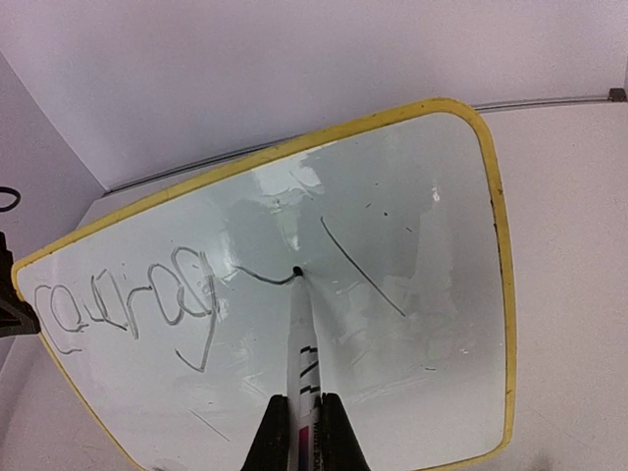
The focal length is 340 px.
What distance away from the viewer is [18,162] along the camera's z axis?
0.557 m

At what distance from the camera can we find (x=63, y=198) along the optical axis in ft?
2.212

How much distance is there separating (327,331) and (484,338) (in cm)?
7.5

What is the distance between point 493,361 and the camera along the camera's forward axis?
5.60 inches

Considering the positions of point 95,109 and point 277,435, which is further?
point 95,109

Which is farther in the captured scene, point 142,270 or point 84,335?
point 84,335

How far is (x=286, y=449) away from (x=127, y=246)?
0.127 meters

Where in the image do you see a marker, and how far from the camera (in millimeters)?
(302,343), 109 millimeters

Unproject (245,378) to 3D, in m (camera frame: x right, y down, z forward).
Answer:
(-0.032, 0.076, 0.167)

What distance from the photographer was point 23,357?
0.442 m

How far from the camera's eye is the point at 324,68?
481 mm

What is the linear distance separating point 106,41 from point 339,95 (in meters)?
0.439

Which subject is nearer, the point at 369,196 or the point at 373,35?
the point at 369,196

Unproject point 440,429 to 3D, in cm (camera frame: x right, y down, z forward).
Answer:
(7.5, 10.9, 15.9)

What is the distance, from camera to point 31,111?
0.585 m

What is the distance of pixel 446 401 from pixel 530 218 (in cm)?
22.5

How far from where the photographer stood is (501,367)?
0.143 metres

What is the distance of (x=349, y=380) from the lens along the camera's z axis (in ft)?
0.522
